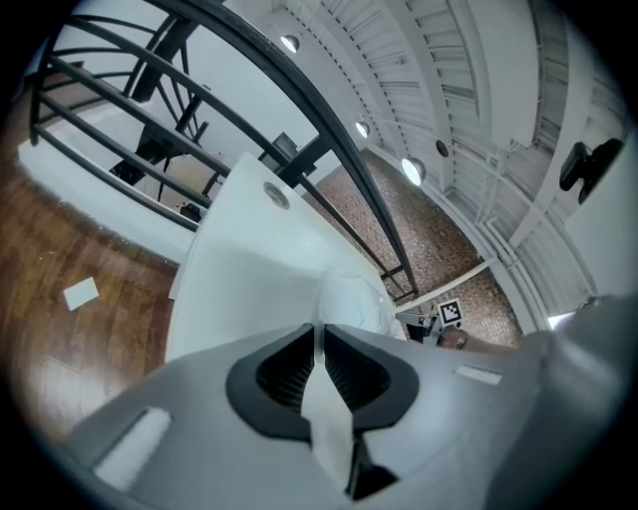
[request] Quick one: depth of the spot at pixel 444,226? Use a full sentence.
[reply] By my estimate, the spot at pixel 444,226 is 2.72 m from the camera.
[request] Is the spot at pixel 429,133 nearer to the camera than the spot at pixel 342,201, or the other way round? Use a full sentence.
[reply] Of the spot at pixel 429,133 and the spot at pixel 342,201, the one nearer the lens is the spot at pixel 429,133.
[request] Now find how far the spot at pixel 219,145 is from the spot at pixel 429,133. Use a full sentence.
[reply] Measured point to point, the spot at pixel 429,133 and the spot at pixel 219,145 are 4.97 m apart.
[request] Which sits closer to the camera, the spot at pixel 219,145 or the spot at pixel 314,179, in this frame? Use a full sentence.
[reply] Between the spot at pixel 219,145 and the spot at pixel 314,179, the one more in the foreground is the spot at pixel 219,145.
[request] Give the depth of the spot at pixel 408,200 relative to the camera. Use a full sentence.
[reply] The distance between the lens and the spot at pixel 408,200 is 3.46 m.
